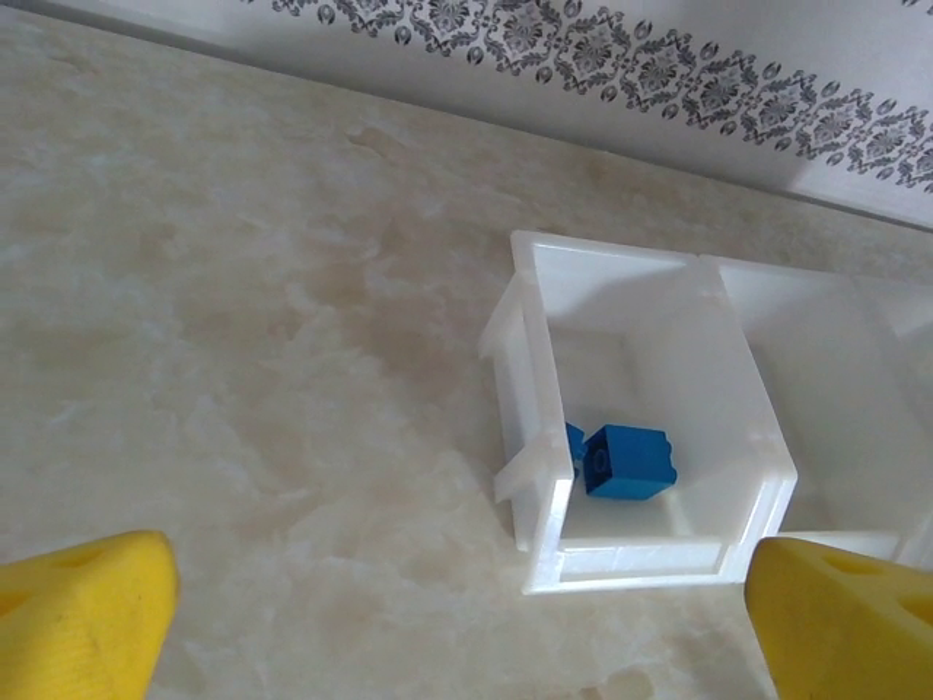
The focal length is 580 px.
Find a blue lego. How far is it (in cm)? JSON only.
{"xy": [627, 463], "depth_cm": 31.1}
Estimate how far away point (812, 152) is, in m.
0.532
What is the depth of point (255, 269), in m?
0.351
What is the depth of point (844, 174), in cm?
55.2
